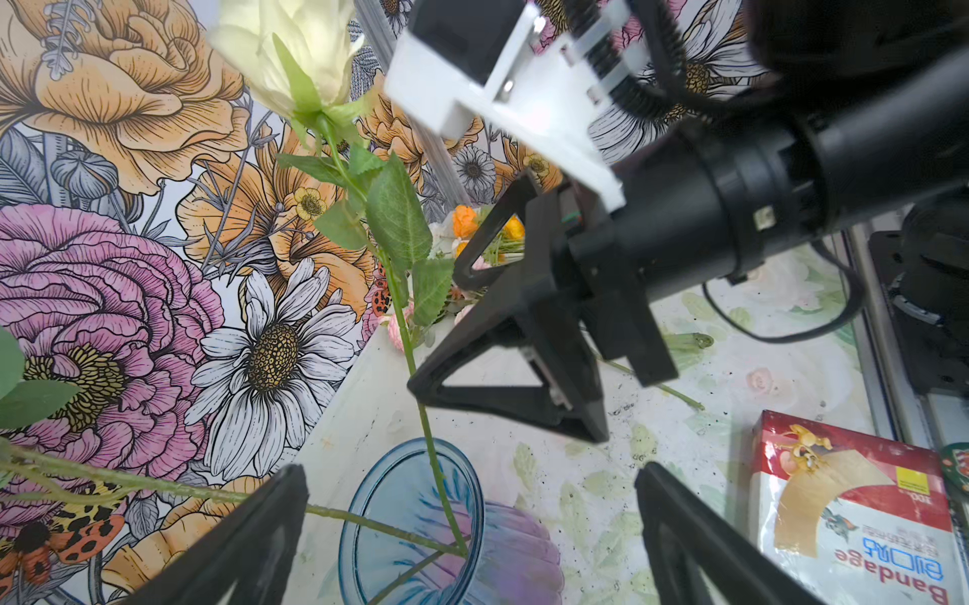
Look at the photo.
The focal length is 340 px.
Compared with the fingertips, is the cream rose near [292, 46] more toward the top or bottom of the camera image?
Top.
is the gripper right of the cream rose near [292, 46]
Yes.
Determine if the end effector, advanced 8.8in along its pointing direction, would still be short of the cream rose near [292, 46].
No.
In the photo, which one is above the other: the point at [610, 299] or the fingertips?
The point at [610, 299].
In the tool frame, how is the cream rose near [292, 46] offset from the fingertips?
Left: 3.5in; up: 4.5in; forward: 5.9in.
